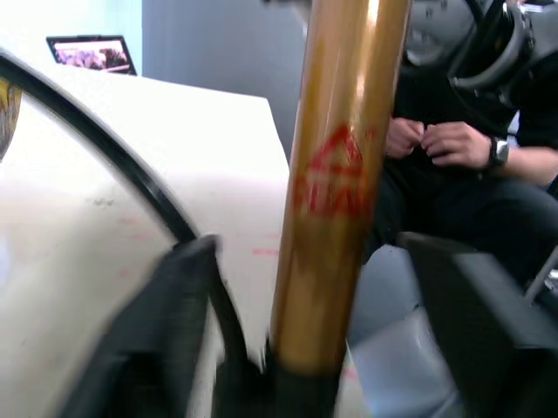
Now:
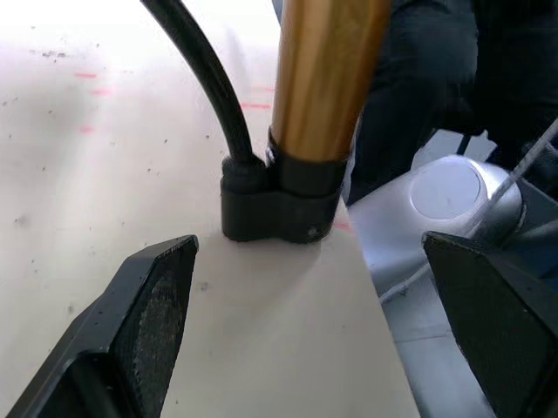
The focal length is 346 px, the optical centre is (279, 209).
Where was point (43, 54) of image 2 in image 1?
[95, 202]
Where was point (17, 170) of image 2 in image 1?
[64, 310]
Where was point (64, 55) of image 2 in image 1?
[112, 202]
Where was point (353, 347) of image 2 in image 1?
out of view
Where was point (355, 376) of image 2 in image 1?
out of view
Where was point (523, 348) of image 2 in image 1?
on the gripper
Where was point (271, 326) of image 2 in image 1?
out of view
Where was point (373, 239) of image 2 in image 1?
[382, 376]
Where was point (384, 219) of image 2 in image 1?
[391, 355]
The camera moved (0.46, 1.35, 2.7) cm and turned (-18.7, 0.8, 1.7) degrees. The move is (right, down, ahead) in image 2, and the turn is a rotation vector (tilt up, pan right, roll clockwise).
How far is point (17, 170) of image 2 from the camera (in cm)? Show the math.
In image 1: (64, 310)
Lens distortion: small
With the camera's turn undone = (64, 310) rotated by (18.7, -0.8, -1.7) degrees = (68, 201)
Parallax in x = 68 - 17 = 51 px
Pixels from centre = 68 - 279 = -211 px
Depth = (focal length · move right - pixels from centre · move ahead) / parallax = (346 · 0.46 - (-211) · 2.7) / 51 = (159.16 - (-569.7)) / 51 = 728.86 / 51 = 14.3 cm
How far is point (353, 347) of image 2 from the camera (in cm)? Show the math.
In image 1: out of view, so can't triangulate
Estimated depth ≈ 11.7 cm
